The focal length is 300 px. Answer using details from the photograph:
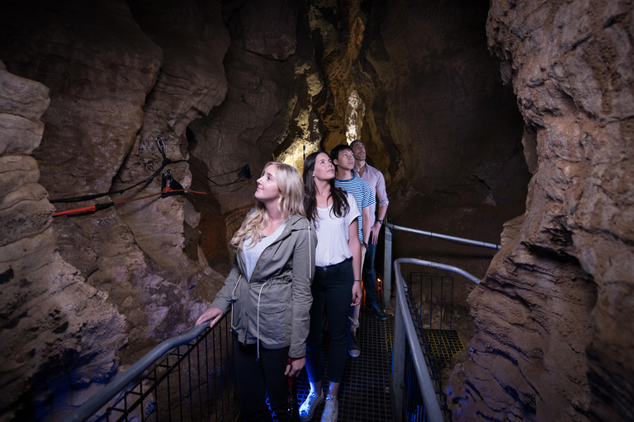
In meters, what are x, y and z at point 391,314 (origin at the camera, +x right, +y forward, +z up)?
(1.06, 4.27, -1.47)

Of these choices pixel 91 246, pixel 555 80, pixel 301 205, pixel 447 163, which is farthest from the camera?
pixel 447 163

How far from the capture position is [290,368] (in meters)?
1.79

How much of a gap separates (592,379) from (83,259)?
385 centimetres

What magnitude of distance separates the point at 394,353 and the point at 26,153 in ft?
9.02

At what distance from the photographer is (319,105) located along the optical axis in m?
13.6

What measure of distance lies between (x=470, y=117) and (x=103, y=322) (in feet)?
23.0

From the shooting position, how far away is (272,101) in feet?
29.3

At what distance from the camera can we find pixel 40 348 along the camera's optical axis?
1799 millimetres

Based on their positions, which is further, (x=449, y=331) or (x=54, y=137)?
(x=449, y=331)

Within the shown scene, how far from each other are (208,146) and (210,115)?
2.49 feet

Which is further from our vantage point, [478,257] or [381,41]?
[381,41]

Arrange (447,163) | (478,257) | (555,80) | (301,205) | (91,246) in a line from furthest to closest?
1. (447,163)
2. (478,257)
3. (91,246)
4. (301,205)
5. (555,80)

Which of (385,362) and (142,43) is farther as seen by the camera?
(142,43)

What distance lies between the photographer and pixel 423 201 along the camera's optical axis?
6.99m

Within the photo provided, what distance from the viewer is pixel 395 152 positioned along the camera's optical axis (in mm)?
9195

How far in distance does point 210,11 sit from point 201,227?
4.42 meters

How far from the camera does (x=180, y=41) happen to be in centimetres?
513

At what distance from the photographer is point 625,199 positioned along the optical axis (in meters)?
1.06

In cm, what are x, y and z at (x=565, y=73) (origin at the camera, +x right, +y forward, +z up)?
(118, 143, 65)

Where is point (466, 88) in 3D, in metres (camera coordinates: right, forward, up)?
(3.20, 6.44, 2.62)

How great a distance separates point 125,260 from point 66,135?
148cm

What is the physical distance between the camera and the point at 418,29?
7.02 metres
